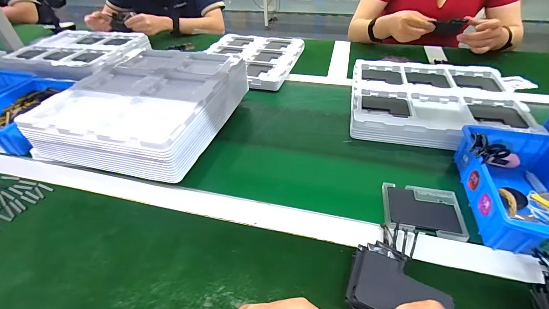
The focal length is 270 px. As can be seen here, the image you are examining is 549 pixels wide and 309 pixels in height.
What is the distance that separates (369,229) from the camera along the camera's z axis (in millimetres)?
371

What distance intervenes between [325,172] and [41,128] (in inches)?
18.73

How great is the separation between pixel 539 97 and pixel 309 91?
443mm

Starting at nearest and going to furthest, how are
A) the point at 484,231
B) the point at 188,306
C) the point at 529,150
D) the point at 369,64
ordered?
the point at 188,306 → the point at 484,231 → the point at 529,150 → the point at 369,64

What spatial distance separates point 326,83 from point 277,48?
0.231m

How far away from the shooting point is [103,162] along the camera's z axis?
0.436m

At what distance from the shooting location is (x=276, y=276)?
0.330 meters

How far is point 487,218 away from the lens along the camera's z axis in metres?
0.348

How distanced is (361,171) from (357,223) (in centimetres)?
16.4

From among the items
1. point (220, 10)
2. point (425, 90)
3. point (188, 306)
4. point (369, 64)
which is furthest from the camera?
point (220, 10)

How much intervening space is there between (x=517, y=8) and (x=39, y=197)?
1213 millimetres

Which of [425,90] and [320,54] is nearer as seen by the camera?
[425,90]

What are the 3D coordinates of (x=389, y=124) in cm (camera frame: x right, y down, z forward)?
(20.8, -5.4, 49.6)

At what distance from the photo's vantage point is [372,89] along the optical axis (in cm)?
59.0

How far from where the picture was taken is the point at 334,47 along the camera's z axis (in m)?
0.878

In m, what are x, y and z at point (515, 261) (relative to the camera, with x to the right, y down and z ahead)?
(0.299, 0.132, 0.340)

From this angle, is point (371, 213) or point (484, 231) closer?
point (484, 231)

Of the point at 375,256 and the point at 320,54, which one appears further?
the point at 320,54

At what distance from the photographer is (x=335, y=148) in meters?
0.539

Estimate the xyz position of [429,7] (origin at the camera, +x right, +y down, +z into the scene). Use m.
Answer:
(0.482, -0.458, 0.853)

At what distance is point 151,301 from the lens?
311 mm

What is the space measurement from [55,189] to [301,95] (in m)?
0.501

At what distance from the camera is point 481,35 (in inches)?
26.30
